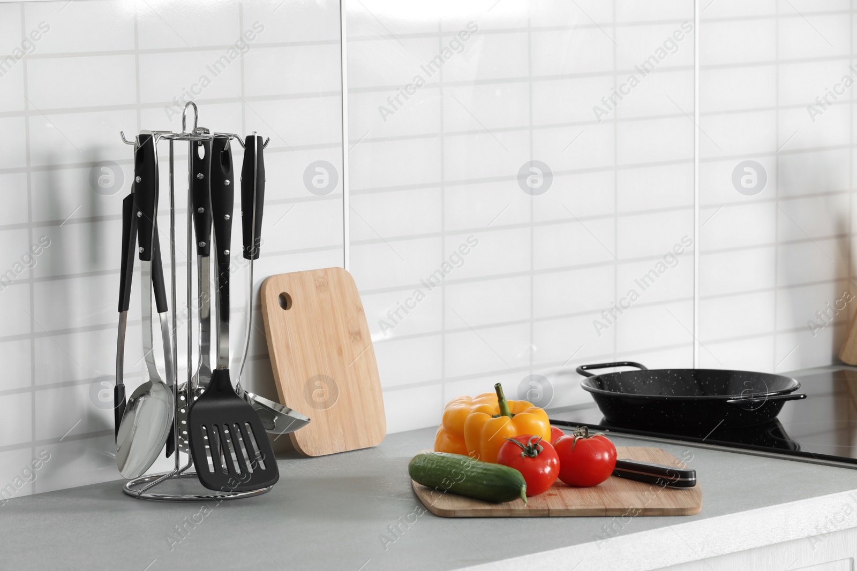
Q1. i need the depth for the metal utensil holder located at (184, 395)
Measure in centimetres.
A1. 144 centimetres

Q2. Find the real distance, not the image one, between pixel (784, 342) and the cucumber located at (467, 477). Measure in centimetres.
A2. 76 centimetres

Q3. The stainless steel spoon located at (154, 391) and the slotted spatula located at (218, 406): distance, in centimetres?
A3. 7 centimetres

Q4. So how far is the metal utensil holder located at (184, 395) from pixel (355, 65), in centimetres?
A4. 42 centimetres

